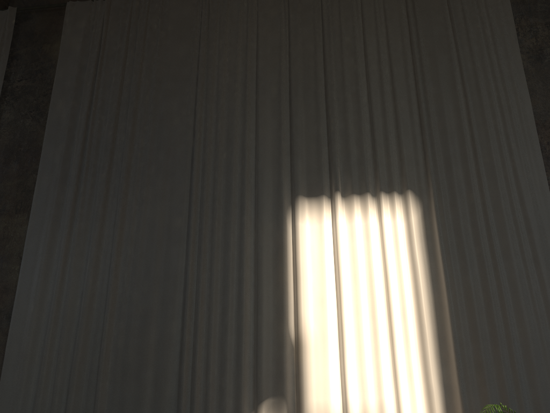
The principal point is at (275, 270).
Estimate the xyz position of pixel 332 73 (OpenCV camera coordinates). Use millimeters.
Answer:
(911, -3126, 7520)

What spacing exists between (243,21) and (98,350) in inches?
234

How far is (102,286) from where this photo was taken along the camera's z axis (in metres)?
6.87

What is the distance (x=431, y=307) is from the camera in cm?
628

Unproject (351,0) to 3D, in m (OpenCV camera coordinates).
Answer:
(1.30, -4.57, 8.00)

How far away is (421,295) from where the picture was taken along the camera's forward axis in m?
6.28

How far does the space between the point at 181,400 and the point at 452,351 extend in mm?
3551

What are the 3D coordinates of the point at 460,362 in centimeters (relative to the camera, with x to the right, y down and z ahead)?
(236, 118, 603)

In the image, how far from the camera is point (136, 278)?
6827 mm

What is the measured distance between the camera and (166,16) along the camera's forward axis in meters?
8.33

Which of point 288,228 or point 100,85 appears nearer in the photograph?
point 288,228

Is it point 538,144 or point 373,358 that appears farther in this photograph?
point 538,144

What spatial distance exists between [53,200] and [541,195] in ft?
23.7

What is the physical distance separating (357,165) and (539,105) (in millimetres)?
2975

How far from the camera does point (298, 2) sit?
8111mm

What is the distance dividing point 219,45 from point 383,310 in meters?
5.21

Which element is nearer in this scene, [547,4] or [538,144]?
[538,144]

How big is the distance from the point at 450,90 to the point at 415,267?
2.97 meters

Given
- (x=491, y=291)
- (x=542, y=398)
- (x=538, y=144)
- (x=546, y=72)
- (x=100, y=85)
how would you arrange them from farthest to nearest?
1. (x=100, y=85)
2. (x=546, y=72)
3. (x=538, y=144)
4. (x=491, y=291)
5. (x=542, y=398)

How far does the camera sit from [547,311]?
6.10 meters

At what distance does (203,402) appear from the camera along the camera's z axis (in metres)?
6.21

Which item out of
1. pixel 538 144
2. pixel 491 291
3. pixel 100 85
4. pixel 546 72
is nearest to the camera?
pixel 491 291

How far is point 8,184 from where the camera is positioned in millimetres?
7776
